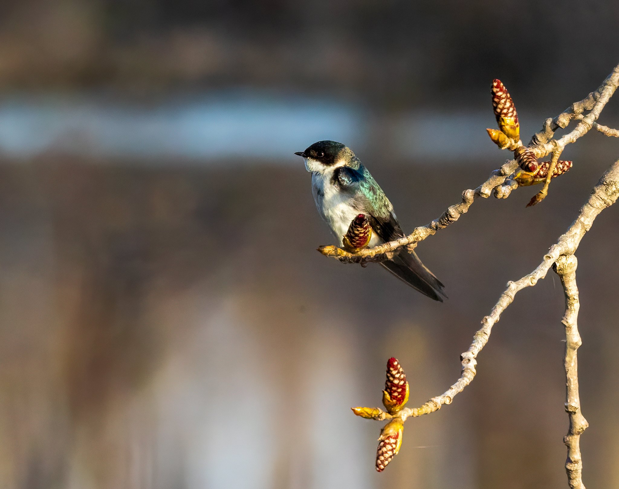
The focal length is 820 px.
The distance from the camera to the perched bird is 50 centimeters.
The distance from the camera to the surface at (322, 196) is 51 centimeters.
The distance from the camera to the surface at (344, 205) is 50 centimeters.
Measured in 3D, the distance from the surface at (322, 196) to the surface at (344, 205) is 2 centimeters.
